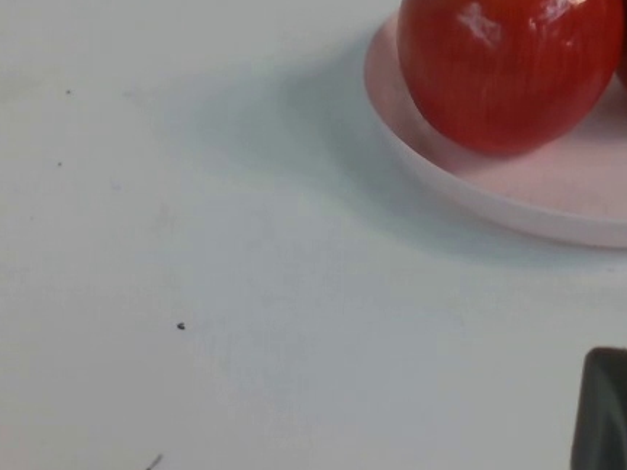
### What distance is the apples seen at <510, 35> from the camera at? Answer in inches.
11.4 inches

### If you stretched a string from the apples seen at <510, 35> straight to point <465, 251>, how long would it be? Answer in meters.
0.075 meters

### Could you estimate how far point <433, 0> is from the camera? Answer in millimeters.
302 millimeters

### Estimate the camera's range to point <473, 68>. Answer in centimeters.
29.7 centimeters

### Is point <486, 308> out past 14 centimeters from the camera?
Yes

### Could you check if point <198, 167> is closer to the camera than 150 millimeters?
No

